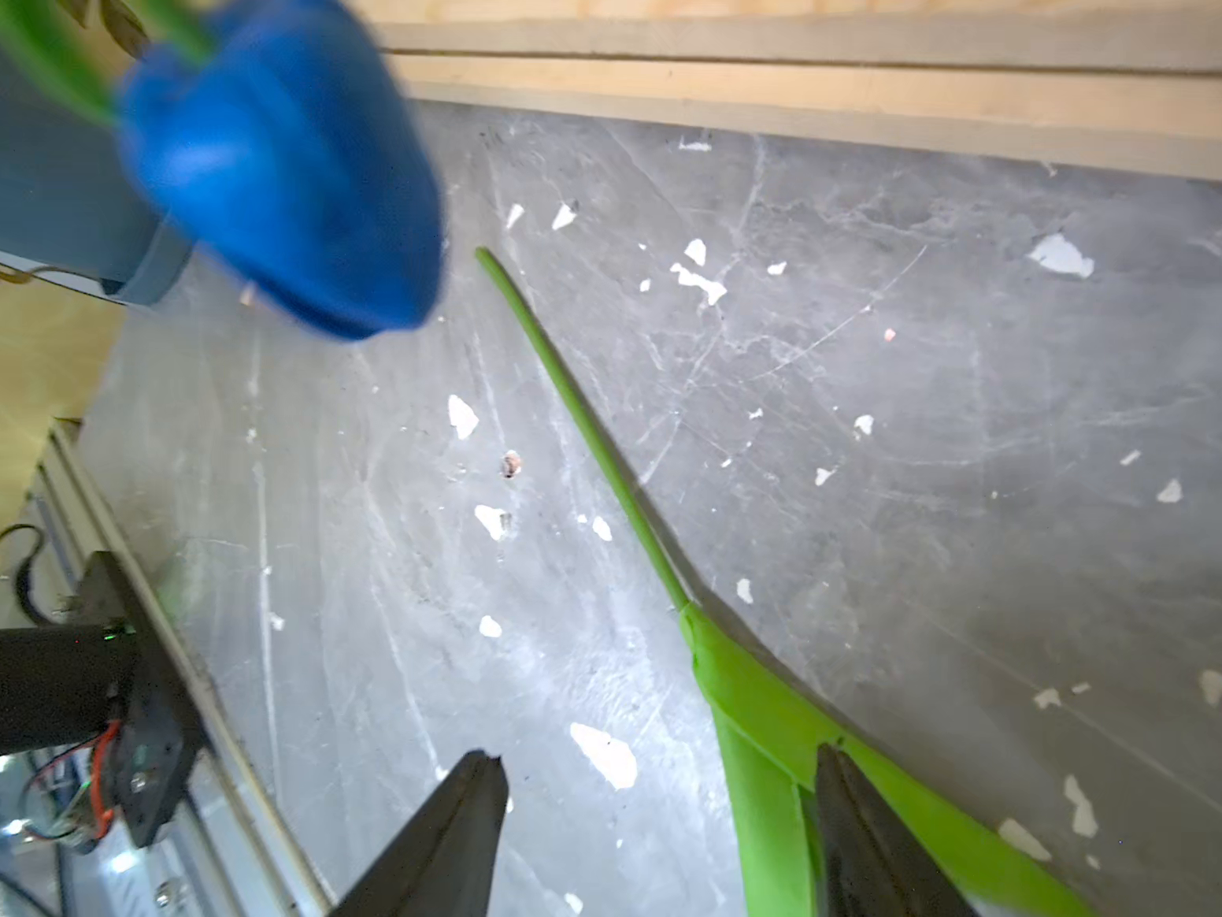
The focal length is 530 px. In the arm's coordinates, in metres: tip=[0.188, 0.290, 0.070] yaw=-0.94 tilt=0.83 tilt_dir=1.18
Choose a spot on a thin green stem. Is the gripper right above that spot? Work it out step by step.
Thin green stem: at (556, 369)
Spot straight below the gripper: (744, 725)
Offset right in the image ≈ -0.073 m
Offset up in the image ≈ 0.110 m
Image right, in the arm's axes = (cos(yaw), sin(yaw)) = (cos(-0.94), sin(-0.94)) = (0.590, -0.808)
Image up, in the arm's axes = (-sin(yaw), cos(yaw)) = (0.808, 0.590)
Move = offset right × image right + offset up × image up = -0.073 × (0.590, -0.808) + 0.110 × (0.808, 0.590) = (0.046, 0.124) m
Target = tip + move = (0.188, 0.290) + (0.046, 0.124) = (0.234, 0.414) m
Distance to move = √(0.046² + 0.124²) = 0.132 m
Lined up (within 0.02 m)? 0.132 ≥ 0.02, so no
